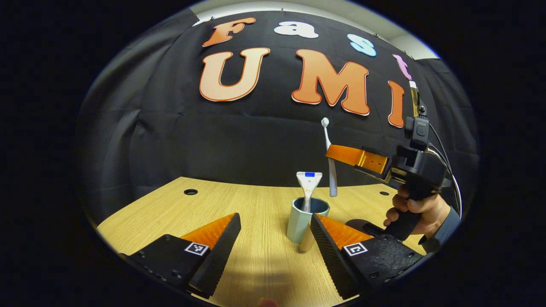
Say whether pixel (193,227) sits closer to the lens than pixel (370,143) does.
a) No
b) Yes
b
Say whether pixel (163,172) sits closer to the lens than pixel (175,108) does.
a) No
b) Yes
a
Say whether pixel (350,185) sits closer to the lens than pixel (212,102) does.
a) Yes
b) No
b
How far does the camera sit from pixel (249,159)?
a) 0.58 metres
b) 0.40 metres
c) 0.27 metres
a
